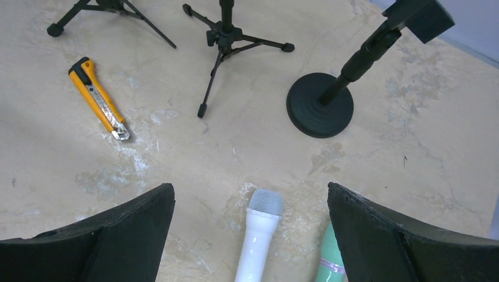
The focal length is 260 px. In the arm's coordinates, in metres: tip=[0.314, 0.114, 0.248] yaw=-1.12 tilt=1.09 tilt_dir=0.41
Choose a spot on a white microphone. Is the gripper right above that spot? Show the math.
White microphone: at (257, 241)
Where the gripper would land: (237, 205)
Error right in the image ≈ 0.025 m
Error up in the image ≈ -0.047 m
Image right, in the arm's axes = (cos(yaw), sin(yaw)) = (cos(-1.12), sin(-1.12)) = (0.436, -0.900)
Image up, in the arm's axes = (-sin(yaw), cos(yaw)) = (0.900, 0.436)
Move = error right * image right + error up * image up = 0.025 * (0.436, -0.900) + (-0.047) * (0.900, 0.436) = (-0.031, -0.043) m
New position = tip + move = (0.314, 0.114) + (-0.031, -0.043) = (0.283, 0.071) m
Distance to move = sqrt((-0.031)^2 + (-0.043)^2) = 0.053 m
Lined up (within 0.02 m)? 0.053 >= 0.02, so no
